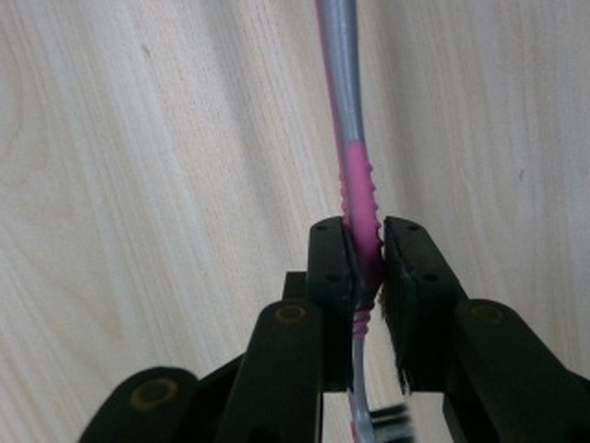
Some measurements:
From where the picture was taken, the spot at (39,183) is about 0.171 meters away.
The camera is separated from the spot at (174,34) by 0.155 meters.
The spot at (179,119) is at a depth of 0.161 meters.
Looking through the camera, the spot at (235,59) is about 0.155 meters away.
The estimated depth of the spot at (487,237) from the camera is 0.159 meters.
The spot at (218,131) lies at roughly 0.160 meters from the camera.
